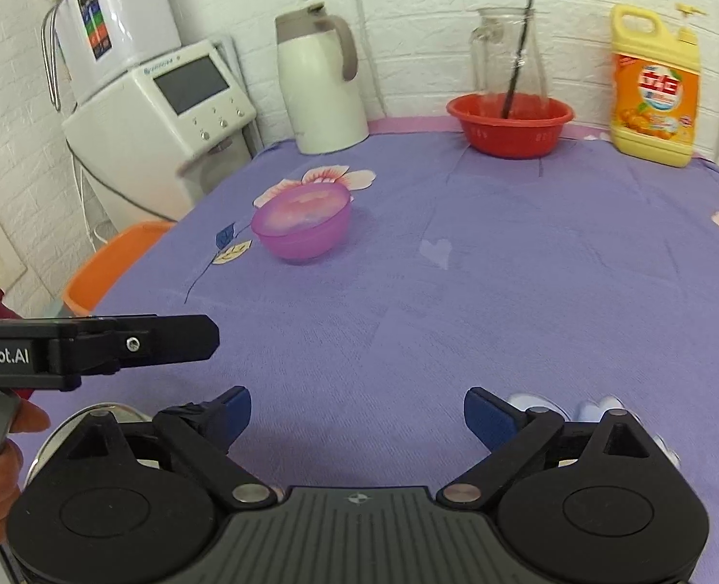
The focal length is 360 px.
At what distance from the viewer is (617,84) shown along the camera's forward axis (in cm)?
34.0

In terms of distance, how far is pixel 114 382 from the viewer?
0.894ft

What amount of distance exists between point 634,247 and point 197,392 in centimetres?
39.2

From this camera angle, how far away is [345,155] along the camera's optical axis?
526 mm

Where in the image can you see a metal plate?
(53, 445)

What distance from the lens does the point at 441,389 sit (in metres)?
0.21

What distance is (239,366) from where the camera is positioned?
0.26 metres

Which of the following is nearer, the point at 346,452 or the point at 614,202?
the point at 346,452

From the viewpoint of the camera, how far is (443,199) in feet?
1.22

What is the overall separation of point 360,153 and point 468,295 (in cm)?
34.4

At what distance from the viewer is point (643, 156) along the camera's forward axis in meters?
0.37

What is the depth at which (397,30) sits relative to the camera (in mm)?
487

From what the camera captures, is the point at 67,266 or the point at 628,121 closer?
the point at 628,121

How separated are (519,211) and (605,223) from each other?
0.09m

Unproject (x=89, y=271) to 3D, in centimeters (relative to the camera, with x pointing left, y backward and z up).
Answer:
(60.8, -64.4, 5.1)

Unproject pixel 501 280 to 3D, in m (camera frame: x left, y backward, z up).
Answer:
(-0.110, -0.264, 0.009)

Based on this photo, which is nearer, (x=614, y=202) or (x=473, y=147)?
(x=614, y=202)

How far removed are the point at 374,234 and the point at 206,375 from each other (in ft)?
0.66
